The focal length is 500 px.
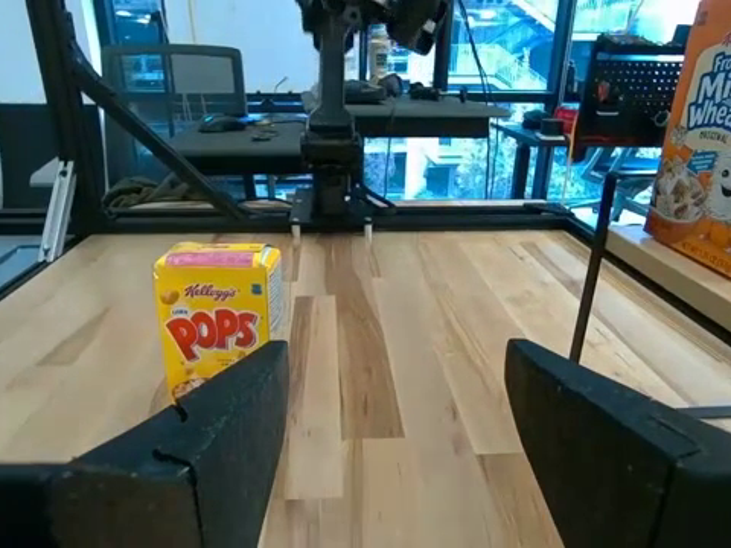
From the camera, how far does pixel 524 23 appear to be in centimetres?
357.8

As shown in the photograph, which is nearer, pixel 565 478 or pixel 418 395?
pixel 565 478

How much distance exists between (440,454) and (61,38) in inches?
26.70

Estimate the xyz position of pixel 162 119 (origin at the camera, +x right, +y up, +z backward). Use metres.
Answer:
(-0.726, 0.552, -1.743)

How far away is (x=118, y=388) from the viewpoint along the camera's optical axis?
386mm

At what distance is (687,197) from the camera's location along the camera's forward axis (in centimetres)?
25.3

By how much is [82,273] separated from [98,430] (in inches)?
12.49

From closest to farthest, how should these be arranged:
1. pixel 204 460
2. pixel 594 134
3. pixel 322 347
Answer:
pixel 204 460 → pixel 322 347 → pixel 594 134

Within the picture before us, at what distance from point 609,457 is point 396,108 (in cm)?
117.1

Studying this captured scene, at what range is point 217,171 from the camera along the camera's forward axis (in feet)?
3.548

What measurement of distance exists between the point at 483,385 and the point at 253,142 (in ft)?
3.037

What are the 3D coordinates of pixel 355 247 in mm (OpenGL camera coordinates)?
(-14, 38, -696)

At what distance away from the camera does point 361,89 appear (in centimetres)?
121.7

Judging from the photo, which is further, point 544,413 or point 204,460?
point 544,413

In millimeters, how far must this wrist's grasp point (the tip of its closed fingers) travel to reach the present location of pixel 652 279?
208

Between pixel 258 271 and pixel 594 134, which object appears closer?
pixel 258 271

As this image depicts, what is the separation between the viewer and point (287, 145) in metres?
1.124

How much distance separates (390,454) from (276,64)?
3309 mm

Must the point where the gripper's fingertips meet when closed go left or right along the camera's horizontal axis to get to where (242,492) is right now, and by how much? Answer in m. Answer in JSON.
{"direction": "left", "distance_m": 0.028}

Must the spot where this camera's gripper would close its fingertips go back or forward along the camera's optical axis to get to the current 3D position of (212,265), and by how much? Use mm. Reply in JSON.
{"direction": "forward", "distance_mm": 196}

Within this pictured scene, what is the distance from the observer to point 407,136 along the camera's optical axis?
1.126 meters

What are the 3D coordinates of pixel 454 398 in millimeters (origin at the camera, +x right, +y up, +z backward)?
(69, -96, -385)

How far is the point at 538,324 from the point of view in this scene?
1.632ft

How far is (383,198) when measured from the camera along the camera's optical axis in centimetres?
79.4

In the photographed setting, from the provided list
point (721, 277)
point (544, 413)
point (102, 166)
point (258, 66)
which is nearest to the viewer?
point (544, 413)

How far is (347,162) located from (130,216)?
1.170 feet

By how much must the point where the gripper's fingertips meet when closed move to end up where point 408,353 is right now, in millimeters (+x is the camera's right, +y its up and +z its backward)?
(30, -53, -336)
